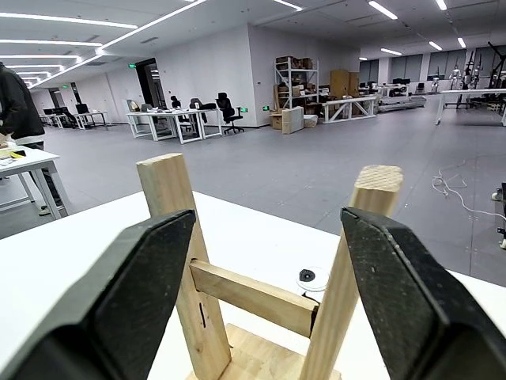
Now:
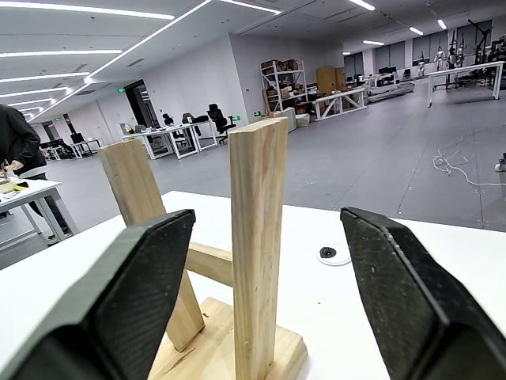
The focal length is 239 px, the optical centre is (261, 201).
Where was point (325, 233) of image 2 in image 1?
[309, 254]
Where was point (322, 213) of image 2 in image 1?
[310, 232]
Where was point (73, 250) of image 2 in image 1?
[61, 233]
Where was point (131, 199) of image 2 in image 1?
moved
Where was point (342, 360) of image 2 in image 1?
out of view
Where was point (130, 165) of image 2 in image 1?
moved
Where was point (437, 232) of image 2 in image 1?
hidden
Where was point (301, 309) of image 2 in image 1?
[272, 333]
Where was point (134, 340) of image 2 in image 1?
on the gripper
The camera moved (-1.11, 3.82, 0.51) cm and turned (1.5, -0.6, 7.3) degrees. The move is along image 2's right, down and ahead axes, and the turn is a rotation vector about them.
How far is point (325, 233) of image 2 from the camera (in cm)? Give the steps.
Match in image 1: (309, 254)
Lens distortion: small
Corrected for the turn = (309, 254) rotated by (-1.5, 0.6, -7.3) degrees = (319, 254)
Shift in y = 254 − 233 = 21 px
Pixels from centre = 254 − 201 = 53 px
Depth = (focal length × move down − pixels from centre × move ahead) / shift = (239 × 3.82 − 53 × 0.51) / 21 = (912.98 − 27.03) / 21 = 885.95 / 21 = 42.2 cm
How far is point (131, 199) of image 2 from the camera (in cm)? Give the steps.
Match in image 1: it moved, so can't triangulate
Depth by eye ≈ 18.1 cm
